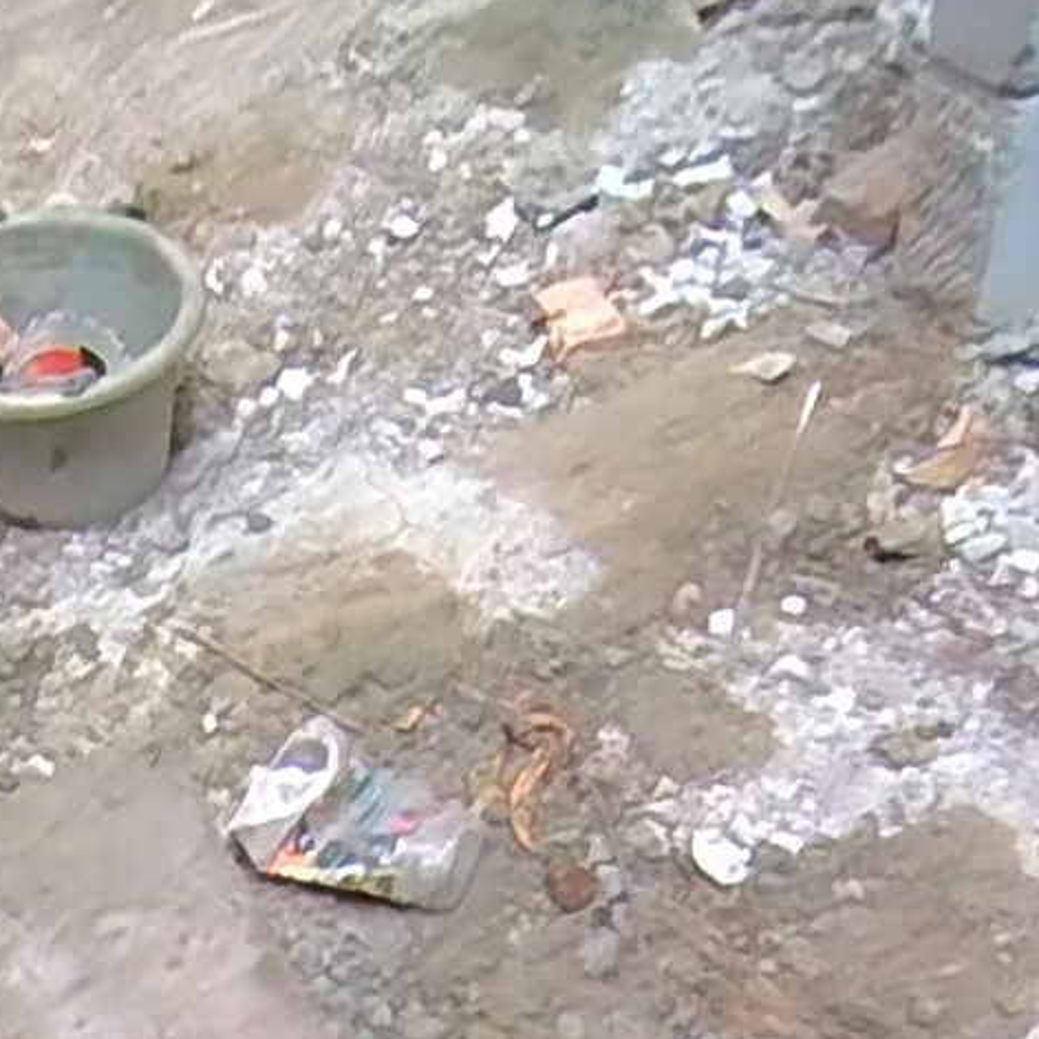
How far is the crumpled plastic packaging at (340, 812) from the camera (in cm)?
91.1
